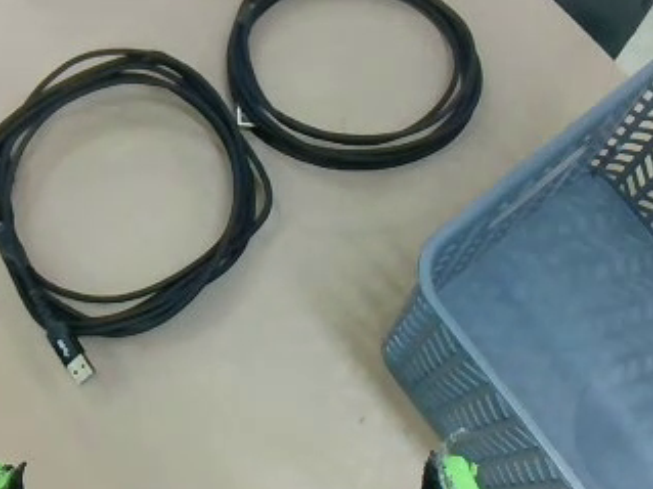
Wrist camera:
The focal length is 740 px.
In this image, the depth of the spot at (x=518, y=66) is roughly 50 cm.
From the look of it, the spot at (x=228, y=422) is 39 cm from the camera.
The distance from the spot at (x=78, y=346) to the spot at (x=228, y=422) is 9 cm.
The scene depth at the spot at (x=121, y=262) is 41 cm.
The camera is separated from the spot at (x=590, y=354) by 43 cm.
The photo places the spot at (x=295, y=330) at a depth of 41 cm.
